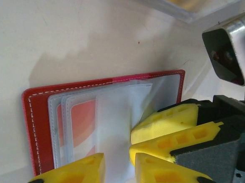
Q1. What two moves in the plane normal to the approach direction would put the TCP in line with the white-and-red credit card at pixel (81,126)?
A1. left: 25 mm / up: 9 mm

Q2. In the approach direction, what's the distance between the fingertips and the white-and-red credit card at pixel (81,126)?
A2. 22 mm

